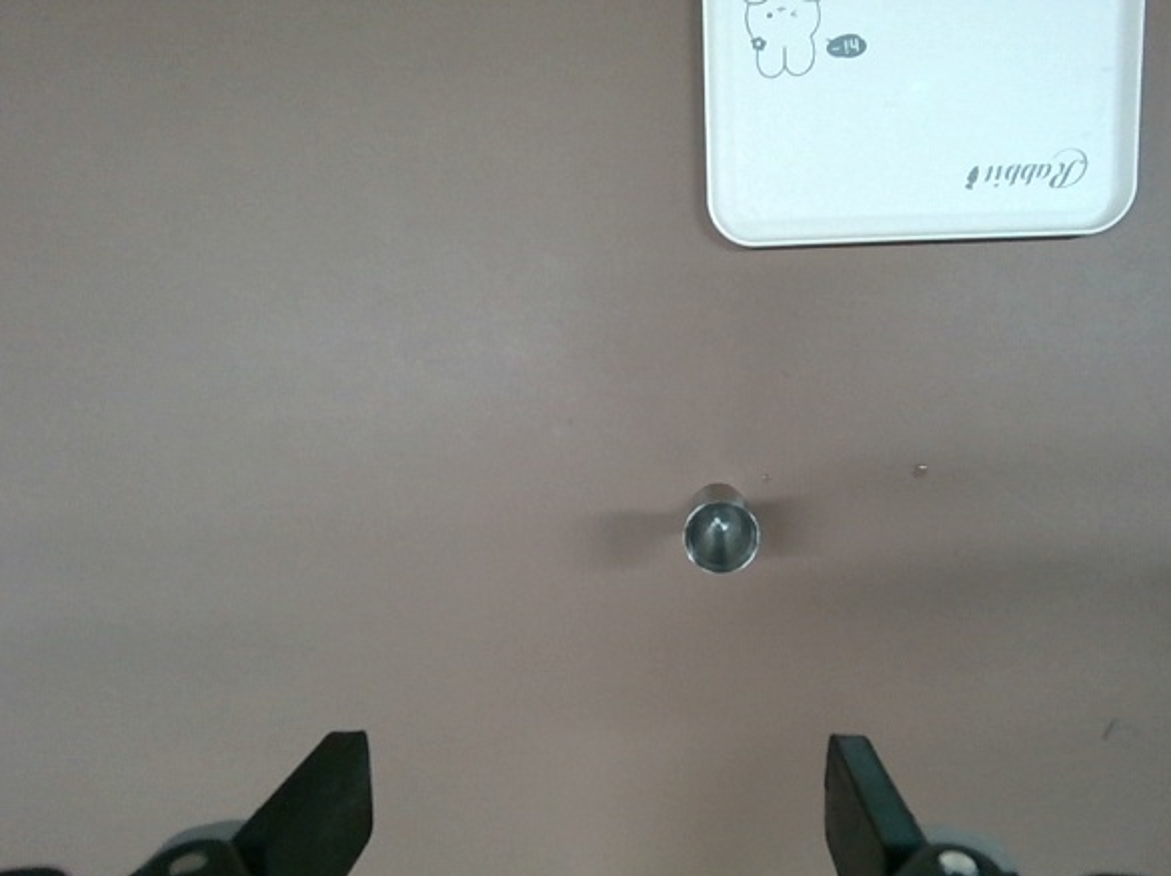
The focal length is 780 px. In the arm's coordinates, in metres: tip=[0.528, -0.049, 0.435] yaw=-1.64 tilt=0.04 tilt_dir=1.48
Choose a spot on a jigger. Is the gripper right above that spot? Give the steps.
Jigger: pixel (719, 533)
Where the gripper would land: (656, 518)
Error right in the image ≈ 0.045 m
Error up in the image ≈ -0.001 m
Image right, in the arm's axes = (cos(yaw), sin(yaw)) = (cos(-1.64), sin(-1.64)) = (-0.069, -0.998)
Image up, in the arm's axes = (-sin(yaw), cos(yaw)) = (0.998, -0.069)
Move = error right × image right + error up × image up = 0.045 × (-0.069, -0.998) + (-0.001) × (0.998, -0.069) = (-0.004, -0.045) m
Goal = tip + move = (0.528, -0.049) + (-0.004, -0.045) = (0.524, -0.094) m
Length of the move = √((-0.004)² + (-0.045)²) = 0.045 m
Lined up (within 0.02 m)? 0.045 ≥ 0.02, so no
